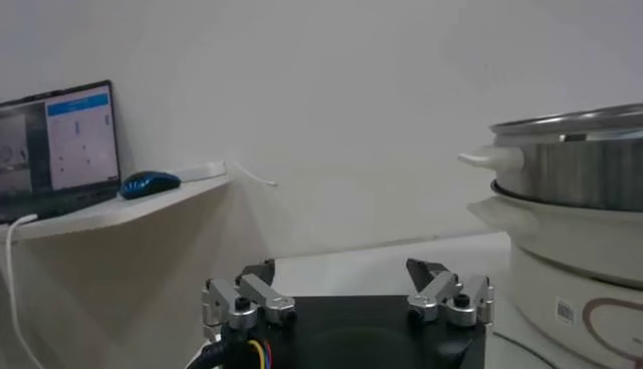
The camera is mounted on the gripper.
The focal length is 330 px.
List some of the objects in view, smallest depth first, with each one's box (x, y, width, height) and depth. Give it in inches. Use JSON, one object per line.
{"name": "white electric steamer pot", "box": [459, 104, 184, 265], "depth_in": 10.6}
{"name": "blue computer mouse", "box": [120, 171, 61, 29], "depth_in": 20.1}
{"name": "white power adapter", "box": [169, 161, 58, 21], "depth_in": 25.2}
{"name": "black laptop", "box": [0, 81, 121, 143], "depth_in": 28.9}

